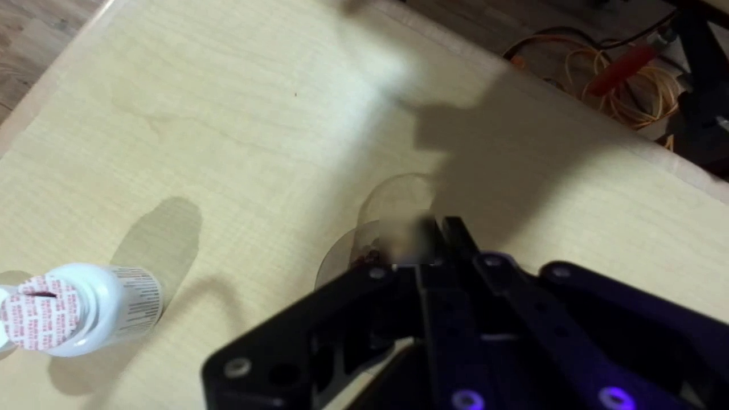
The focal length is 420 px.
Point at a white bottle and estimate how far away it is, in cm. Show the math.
Position in the image: (82, 308)
Endpoints: (68, 264), (95, 350)
Apparent span = sqrt((95 - 68)^2 + (350 - 264)^2) = 90 px
Physical span: about 4.9 cm
Distance from the camera = focal length * physical span / apparent span = 420 * 4.9 / 90 = 22.9 cm
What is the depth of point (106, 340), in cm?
23.1
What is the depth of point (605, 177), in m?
0.337
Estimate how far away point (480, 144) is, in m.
0.336
